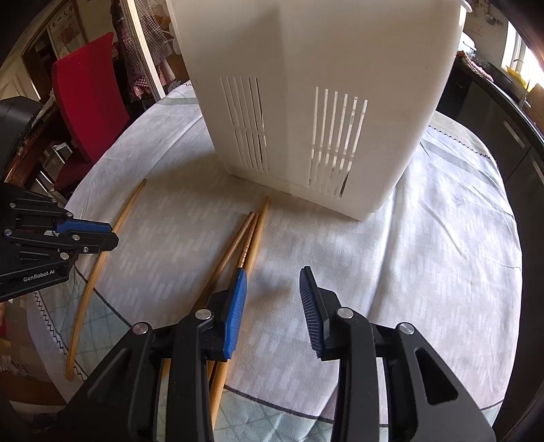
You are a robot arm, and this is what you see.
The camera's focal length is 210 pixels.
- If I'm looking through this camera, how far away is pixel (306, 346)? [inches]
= 4.4
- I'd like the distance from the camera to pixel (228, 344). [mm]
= 68
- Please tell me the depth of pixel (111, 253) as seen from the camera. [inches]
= 6.0
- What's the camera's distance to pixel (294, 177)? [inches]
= 5.5
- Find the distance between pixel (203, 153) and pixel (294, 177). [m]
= 0.112
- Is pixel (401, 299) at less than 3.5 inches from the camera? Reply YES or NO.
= NO
